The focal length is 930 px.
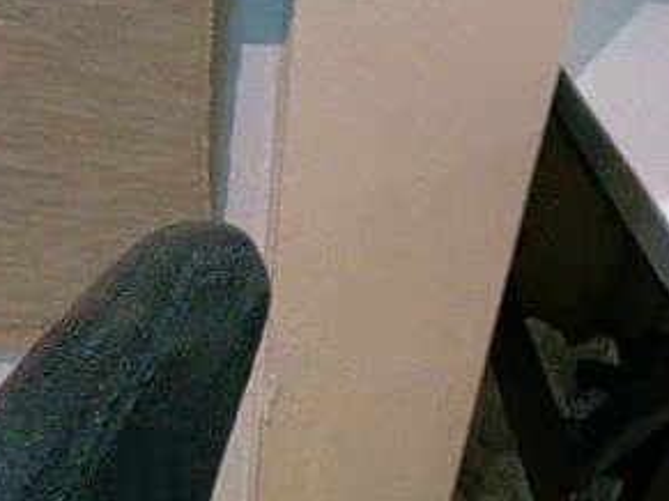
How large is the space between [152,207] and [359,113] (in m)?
0.078

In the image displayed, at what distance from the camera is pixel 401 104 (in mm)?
307

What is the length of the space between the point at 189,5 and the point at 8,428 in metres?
0.234

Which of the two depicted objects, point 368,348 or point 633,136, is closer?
point 633,136

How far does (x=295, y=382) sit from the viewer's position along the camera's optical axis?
38.2 cm

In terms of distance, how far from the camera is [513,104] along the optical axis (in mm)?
309

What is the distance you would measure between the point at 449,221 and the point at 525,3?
8.5 centimetres

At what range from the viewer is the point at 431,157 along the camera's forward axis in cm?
32.0

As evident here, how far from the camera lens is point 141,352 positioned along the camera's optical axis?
7.5 centimetres

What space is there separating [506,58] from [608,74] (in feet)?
0.228

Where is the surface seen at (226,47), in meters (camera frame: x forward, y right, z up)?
(0.300, -0.033, 0.064)

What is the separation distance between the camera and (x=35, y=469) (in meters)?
0.065

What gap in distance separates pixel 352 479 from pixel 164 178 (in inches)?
6.69

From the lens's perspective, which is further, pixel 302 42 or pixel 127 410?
pixel 302 42

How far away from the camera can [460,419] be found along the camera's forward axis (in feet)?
1.303

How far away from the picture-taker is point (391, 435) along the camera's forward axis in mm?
402

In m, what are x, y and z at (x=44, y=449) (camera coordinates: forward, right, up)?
(0.066, -0.019, -0.013)

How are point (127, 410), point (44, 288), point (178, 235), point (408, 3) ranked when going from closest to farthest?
point (127, 410)
point (178, 235)
point (408, 3)
point (44, 288)

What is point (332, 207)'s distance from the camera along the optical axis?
13.02 inches

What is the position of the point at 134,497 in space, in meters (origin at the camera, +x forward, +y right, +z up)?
(0.073, -0.015, -0.018)

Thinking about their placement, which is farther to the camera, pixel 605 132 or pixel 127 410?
pixel 605 132

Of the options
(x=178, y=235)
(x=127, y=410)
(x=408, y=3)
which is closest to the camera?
(x=127, y=410)
